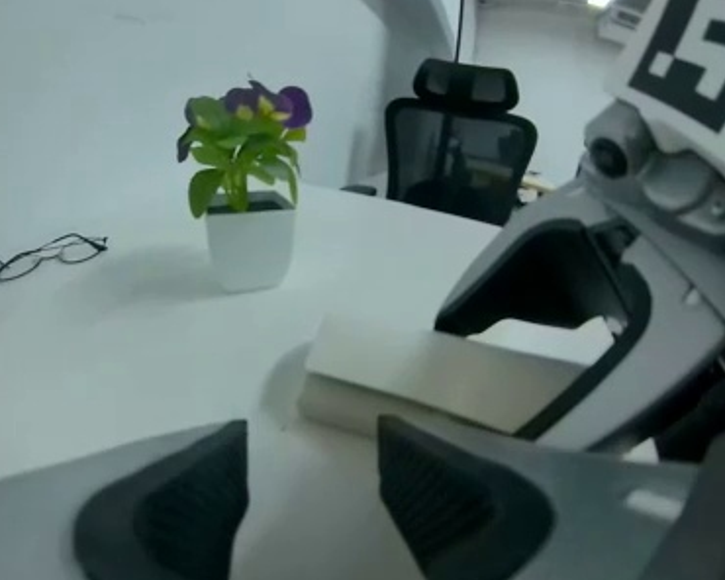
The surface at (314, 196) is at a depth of 48.3 centimeters.
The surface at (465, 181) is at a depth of 96.9 centimeters.
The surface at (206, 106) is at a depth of 15.5 centimeters.
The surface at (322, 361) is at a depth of 13.1 centimeters.
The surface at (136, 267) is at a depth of 22.0 centimeters.
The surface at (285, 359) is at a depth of 16.8 centimeters.
